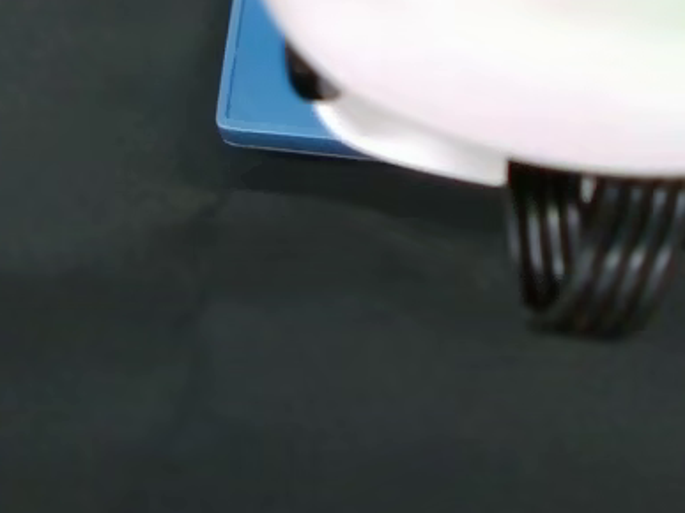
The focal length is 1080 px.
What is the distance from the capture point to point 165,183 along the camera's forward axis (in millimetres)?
398

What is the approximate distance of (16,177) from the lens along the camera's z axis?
402mm

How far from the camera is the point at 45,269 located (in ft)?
1.236

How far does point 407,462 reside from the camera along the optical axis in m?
0.329

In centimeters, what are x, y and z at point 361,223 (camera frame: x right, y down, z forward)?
(0.7, -1.2, 38.5)

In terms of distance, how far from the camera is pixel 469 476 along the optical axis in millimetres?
326

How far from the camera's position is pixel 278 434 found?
1.103ft

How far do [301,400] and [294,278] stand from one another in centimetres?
4.8

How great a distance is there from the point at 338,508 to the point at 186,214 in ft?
0.414

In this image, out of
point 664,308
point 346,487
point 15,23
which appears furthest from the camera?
point 15,23

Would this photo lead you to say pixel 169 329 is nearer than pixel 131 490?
No

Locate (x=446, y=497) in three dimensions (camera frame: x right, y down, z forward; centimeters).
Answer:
(3.1, 7.3, 32.2)

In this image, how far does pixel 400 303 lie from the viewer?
1.194 feet

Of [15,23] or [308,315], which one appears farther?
[15,23]

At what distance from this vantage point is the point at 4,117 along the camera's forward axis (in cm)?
42.0

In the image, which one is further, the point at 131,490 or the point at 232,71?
the point at 232,71

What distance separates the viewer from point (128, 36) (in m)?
0.443

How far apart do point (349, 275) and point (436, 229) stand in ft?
0.119

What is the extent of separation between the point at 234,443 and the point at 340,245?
8.3 cm

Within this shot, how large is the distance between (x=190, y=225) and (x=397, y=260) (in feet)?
0.247

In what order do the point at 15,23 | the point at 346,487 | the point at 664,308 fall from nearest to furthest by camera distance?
the point at 346,487
the point at 664,308
the point at 15,23

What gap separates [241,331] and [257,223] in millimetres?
45

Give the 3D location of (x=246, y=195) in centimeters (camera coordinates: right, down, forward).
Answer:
(-3.5, -2.2, 39.4)
